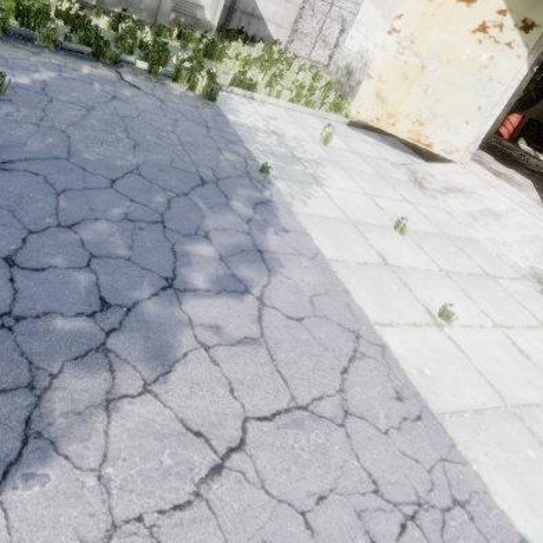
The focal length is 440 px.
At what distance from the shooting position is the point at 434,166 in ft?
33.0

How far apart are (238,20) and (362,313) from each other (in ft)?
52.5

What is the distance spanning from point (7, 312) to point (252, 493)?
6.48ft

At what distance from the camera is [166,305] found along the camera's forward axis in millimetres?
3660

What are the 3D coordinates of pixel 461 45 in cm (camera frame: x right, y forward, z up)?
(405, 915, 486)

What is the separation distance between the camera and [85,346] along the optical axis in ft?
9.98

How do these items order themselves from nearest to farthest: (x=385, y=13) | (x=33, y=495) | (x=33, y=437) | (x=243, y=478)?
(x=33, y=495) < (x=33, y=437) < (x=243, y=478) < (x=385, y=13)

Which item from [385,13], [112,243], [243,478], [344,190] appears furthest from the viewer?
[385,13]

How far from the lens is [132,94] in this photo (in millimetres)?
7160

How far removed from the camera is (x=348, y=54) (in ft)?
46.1

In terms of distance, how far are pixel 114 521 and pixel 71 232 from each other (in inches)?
95.1

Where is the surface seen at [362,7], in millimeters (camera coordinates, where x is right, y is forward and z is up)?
(2935, 13541, 8584)

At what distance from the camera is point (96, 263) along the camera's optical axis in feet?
12.1

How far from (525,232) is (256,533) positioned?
7830 millimetres

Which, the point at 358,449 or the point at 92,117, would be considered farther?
the point at 92,117

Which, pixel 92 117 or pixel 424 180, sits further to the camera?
pixel 424 180

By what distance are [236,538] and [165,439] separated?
0.64 metres

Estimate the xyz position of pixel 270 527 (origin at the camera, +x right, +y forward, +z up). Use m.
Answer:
(-0.02, 2.69, -1.39)

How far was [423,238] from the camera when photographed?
22.9 ft

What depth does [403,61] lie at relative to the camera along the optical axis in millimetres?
9517

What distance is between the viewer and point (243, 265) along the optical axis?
453cm

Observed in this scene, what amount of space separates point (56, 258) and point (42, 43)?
6.13 m

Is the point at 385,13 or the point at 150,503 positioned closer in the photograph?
the point at 150,503
